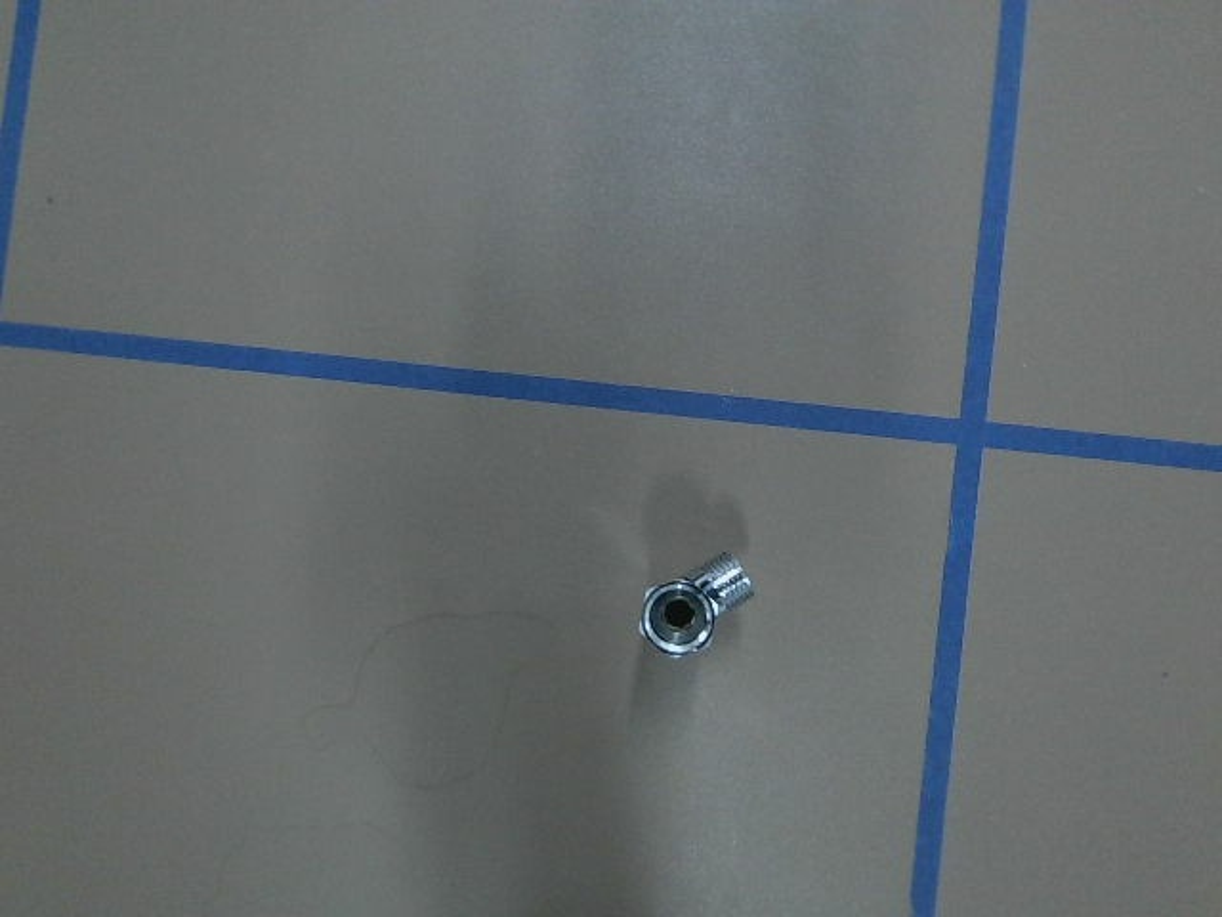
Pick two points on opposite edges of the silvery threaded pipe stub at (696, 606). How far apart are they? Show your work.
Physical size ≈ 2.1 cm
Edge pixels: (682, 578), (711, 636)
Size in the image = √((711 - 682)² + (636 - 578)²) = 65 px
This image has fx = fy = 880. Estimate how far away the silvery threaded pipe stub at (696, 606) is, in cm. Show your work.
Depth = focal length · physical size / size in the image = 880 · 2.1 / 65 = 28.4 cm
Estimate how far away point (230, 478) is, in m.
0.36
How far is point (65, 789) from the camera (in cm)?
35.7
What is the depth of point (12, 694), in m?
0.36
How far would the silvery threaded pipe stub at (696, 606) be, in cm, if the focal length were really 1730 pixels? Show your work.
Depth = focal length · physical size / size in the image = 1730 · 2.1 / 65 = 55.9 cm
